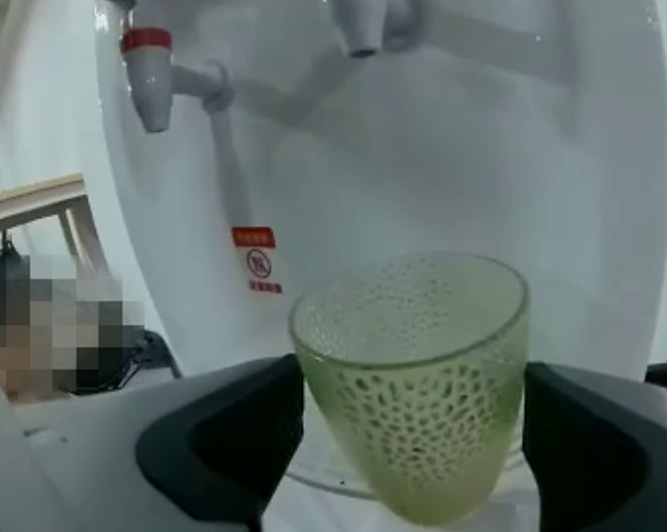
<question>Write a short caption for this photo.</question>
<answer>A gripper holds a textured green cup in front of a white dispenser.</answer>
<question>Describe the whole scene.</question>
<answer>A gripper with dark pads holds a pale green, translucent cup with a dimpled pattern in front of a white dispenser. Two taps are visible above, one with a red ring, and a small red and white warning label is stuck on the panel. A pixelated area appears at the left edge.</answer>
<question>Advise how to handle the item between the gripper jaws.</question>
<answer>Grip gently and keep it upright.</answer>
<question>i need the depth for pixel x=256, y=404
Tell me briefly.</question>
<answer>7.2 cm from the camera.</answer>
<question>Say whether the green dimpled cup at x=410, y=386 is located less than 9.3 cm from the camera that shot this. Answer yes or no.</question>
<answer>Yes.</answer>
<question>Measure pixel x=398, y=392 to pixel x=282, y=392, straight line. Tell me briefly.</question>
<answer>Estimated: 3.2 cm.</answer>
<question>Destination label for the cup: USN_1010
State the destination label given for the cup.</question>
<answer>The destination label for the cup is USN_1010.</answer>
